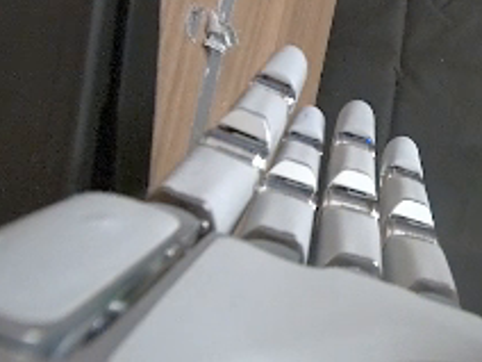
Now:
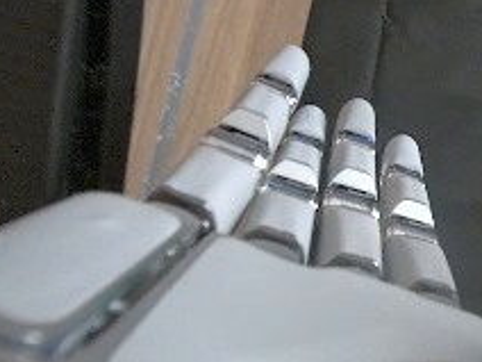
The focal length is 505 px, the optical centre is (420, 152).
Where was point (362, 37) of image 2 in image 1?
[376, 92]
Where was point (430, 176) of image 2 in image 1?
[450, 230]
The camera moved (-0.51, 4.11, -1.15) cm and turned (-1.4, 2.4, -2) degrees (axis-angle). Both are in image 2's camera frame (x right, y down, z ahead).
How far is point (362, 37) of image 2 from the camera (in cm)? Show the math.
Same point in image 1: (376, 92)
Lens distortion: small, but non-square pixels can throw off triangulation
Estimated depth ≈ 56.6 cm
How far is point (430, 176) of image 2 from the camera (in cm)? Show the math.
Same point in image 1: (450, 230)
Lens distortion: small, but non-square pixels can throw off triangulation
Estimated depth ≈ 56.5 cm
